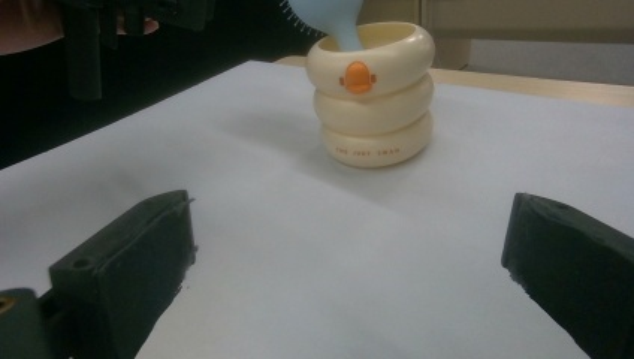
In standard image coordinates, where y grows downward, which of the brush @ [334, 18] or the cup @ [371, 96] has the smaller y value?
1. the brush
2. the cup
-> 1
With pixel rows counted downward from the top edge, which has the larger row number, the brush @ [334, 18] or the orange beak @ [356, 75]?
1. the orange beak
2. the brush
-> 1
